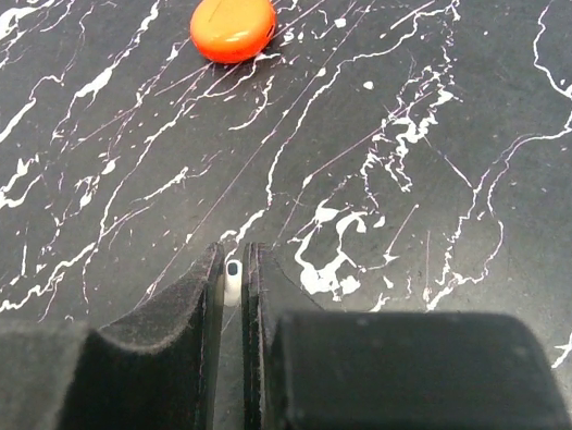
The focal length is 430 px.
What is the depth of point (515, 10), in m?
0.21
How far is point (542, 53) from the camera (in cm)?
20.0
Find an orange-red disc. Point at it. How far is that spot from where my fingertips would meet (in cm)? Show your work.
Where the fingertips would meet: pixel (235, 250), depth ≈ 14.9 cm
Orange-red disc: pixel (234, 21), depth ≈ 23.5 cm
Ahead = object depth - fingertip depth = 23.5 - 14.9 = 8.6 cm
Right of the fingertips ≈ -0.5 cm
Down from the fingertips ≈ -11.6 cm
Straight-line distance = sqrt(ahead^2 + right^2 + down^2) = sqrt(8.6^2 + (-0.5)^2 + (-11.6)^2) = 14.4 cm
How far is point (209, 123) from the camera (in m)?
0.23
